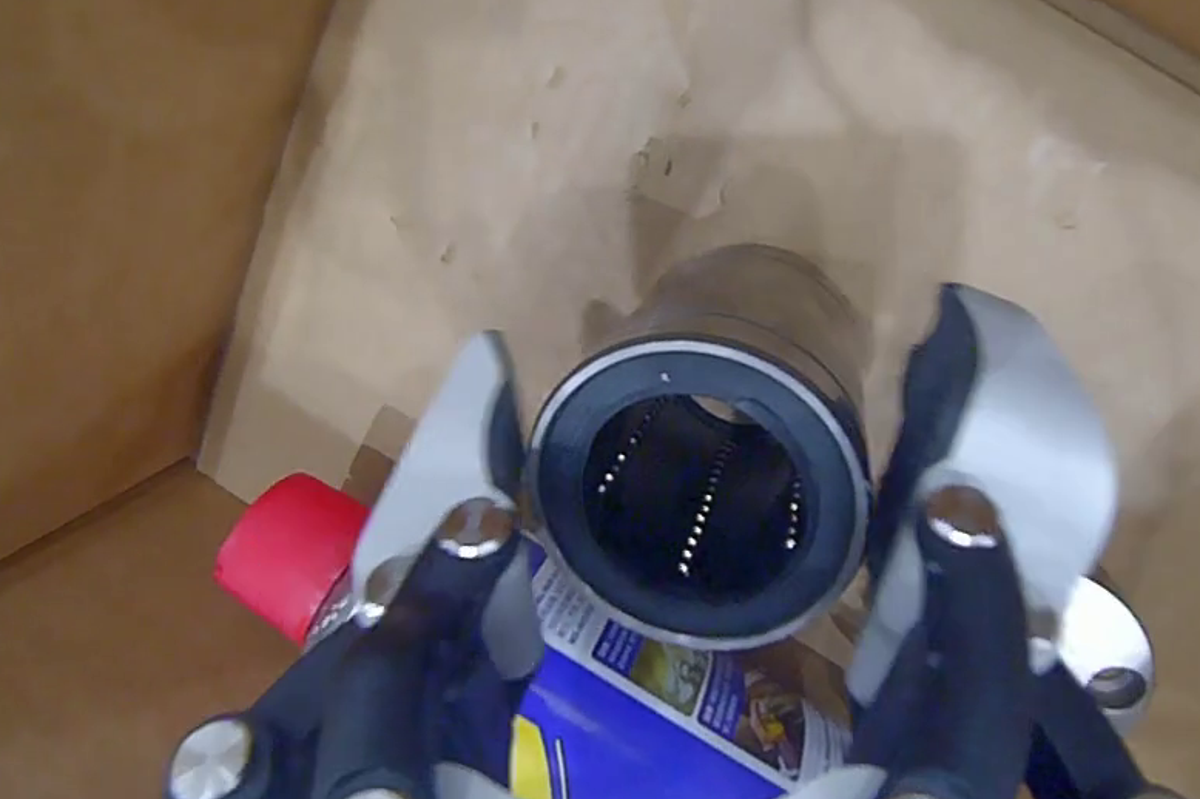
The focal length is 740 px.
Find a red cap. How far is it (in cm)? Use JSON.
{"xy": [287, 539], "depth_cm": 16.2}
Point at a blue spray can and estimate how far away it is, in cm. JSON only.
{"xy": [643, 739], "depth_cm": 14.2}
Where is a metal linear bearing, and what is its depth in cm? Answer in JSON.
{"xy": [694, 514], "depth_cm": 11.5}
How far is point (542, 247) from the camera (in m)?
0.173
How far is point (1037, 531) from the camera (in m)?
0.077
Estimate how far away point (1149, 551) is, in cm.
15.8
